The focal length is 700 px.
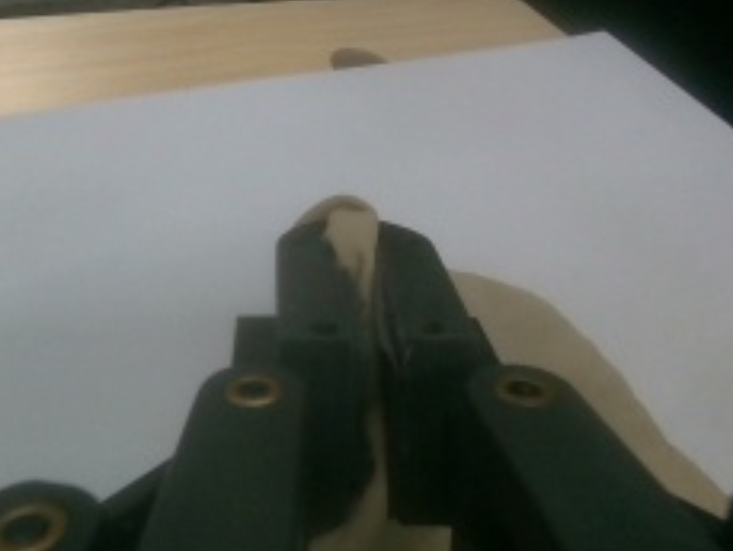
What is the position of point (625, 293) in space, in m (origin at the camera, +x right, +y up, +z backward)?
(0.124, -0.008, -0.355)

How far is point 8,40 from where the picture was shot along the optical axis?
33.3 cm

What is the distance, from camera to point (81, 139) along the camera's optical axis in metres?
0.279

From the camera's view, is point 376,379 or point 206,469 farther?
point 376,379

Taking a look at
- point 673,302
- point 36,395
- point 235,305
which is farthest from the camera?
point 673,302

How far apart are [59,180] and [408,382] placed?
223 millimetres

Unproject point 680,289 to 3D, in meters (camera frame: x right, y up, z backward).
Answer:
(0.157, -0.007, -0.374)

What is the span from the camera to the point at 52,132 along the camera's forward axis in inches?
10.84

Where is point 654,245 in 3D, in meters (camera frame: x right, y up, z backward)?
(0.154, 0.017, -0.395)

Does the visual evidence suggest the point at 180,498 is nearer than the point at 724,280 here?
Yes

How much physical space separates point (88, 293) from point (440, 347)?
0.600 ft

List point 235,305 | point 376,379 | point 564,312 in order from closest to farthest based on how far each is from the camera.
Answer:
point 376,379, point 235,305, point 564,312

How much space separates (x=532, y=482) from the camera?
0.203 ft

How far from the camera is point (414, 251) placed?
0.359 ft

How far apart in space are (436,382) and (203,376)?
0.161m

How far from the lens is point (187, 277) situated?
0.835ft

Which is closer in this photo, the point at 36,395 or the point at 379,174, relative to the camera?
the point at 36,395

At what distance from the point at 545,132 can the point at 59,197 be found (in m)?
0.296

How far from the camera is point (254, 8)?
0.448 metres

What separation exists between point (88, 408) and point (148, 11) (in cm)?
28.0

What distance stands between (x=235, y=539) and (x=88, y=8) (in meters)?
1.645

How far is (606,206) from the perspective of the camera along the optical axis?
40.2 cm

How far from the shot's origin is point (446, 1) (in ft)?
1.865
